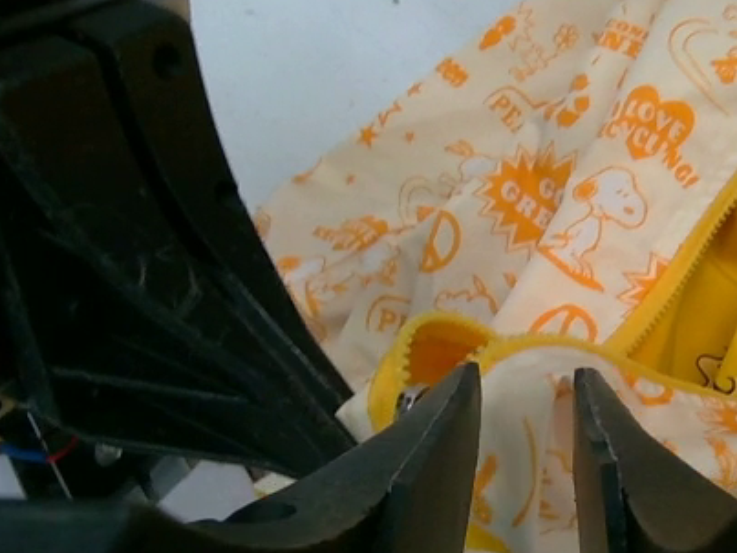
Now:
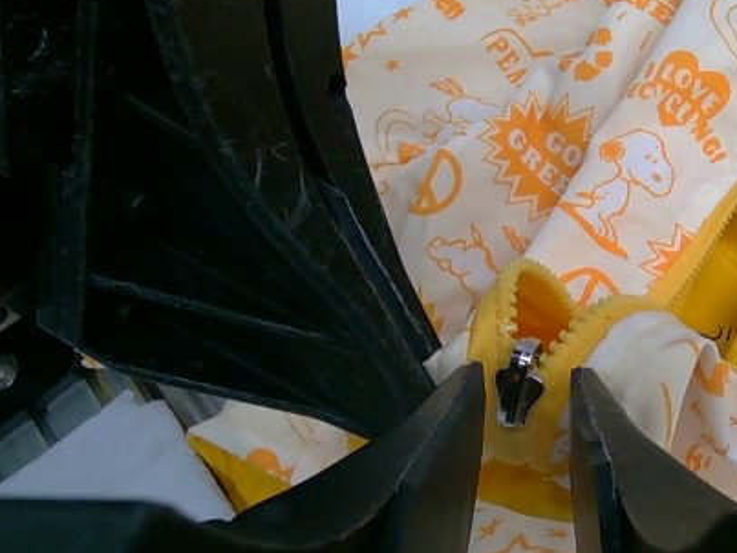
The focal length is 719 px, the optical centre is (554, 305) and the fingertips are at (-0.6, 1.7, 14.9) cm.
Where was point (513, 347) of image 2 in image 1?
[403, 393]
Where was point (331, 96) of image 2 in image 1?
[220, 199]
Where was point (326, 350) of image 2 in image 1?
[250, 410]
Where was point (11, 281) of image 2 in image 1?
out of view
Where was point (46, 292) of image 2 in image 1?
[28, 384]
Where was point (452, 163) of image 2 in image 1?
[451, 222]
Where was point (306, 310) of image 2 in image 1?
[226, 379]
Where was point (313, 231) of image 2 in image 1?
[206, 315]
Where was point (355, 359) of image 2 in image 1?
[272, 416]
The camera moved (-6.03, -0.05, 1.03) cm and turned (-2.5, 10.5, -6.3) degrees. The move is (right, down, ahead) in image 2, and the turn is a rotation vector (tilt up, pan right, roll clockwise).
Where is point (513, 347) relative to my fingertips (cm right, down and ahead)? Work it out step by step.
Match in image 1: (403, 393)
Lens distortion: small
Corrected for the turn = (403, 393) rotated by (2.5, -10.5, 6.3) degrees = (252, 340)
Shift in x = 252 - 513 = -261 px
Pixels from centre = 252 - 554 = -302 px
Depth = (focal length * move right - pixels from centre * move ahead) / shift = (719 * (-6.03) - (-302) * 1.03) / (-261) = (-4335.57 - (-311.06)) / (-261) = -4024.51 / (-261) = 15.4 cm
Right of the camera = (x - centre x) * depth / focal length = (513 - 554) * 15.4 / 719 = -0.9 cm
Down from the camera = (y - centre y) * depth / focal length = (347 - 305) * 15.4 / 719 = 0.9 cm
From the fingertips = (right, down, depth) - fingertips = (-0.9, 0.9, 15.4) - (-0.6, 1.7, 14.9) = (-0.3, -0.8, 0.5) cm
Between the fingers? maybe
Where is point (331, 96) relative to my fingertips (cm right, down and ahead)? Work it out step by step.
Match in image 1: (220, 199)
Lens distortion: small
Corrected for the turn = (220, 199) rotated by (2.5, -10.5, 6.3) degrees = (57, 105)
Shift in x = 57 - 331 = -274 px
Pixels from centre = 57 - 554 = -497 px
Depth = (focal length * move right - pixels from centre * move ahead) / shift = (719 * (-6.03) - (-497) * 1.03) / (-274) = (-4335.57 - (-511.91)) / (-274) = -3823.66 / (-274) = 14.0 cm
Right of the camera = (x - centre x) * depth / focal length = (331 - 554) * 14.0 / 719 = -4.3 cm
Down from the camera = (y - centre y) * depth / focal length = (96 - 305) * 14.0 / 719 = -4.1 cm
From the fingertips = (right, down, depth) - fingertips = (-4.3, -4.1, 14.0) - (-0.6, 1.7, 14.9) = (-3.7, -5.8, -0.9) cm
Between the fingers? no
